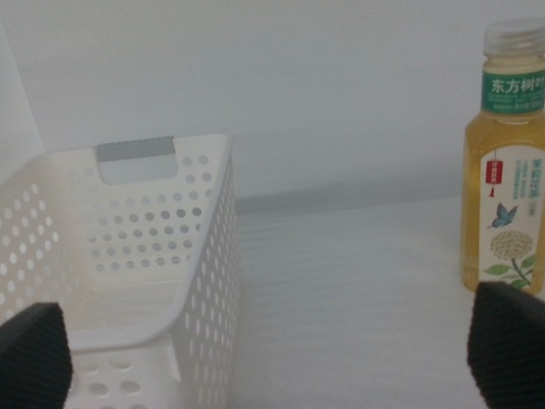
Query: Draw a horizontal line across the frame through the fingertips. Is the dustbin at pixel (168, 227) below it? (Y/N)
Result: N
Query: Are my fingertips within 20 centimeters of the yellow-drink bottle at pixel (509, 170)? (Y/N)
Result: N
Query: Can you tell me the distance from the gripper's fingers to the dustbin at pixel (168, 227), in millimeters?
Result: 373
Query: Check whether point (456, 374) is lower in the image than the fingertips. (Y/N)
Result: Y
